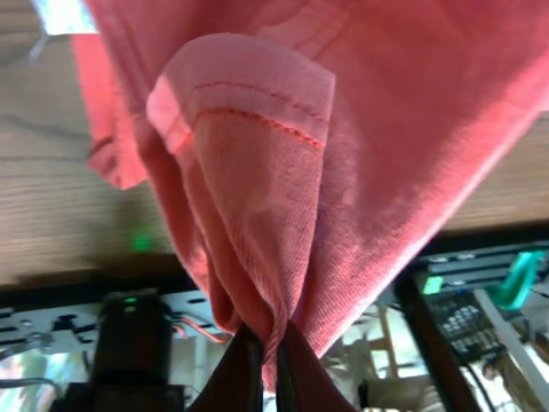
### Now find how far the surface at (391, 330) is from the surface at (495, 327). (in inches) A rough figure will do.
About 19 inches.

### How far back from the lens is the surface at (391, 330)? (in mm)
Roughly 1761 millimetres from the viewpoint.

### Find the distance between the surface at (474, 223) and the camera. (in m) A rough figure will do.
I'd say 0.35 metres.

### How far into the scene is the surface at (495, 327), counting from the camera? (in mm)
Roughly 1740 millimetres from the viewpoint.

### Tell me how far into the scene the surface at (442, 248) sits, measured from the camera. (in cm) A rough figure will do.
Maybe 34 centimetres.

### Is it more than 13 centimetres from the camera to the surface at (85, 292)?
Yes

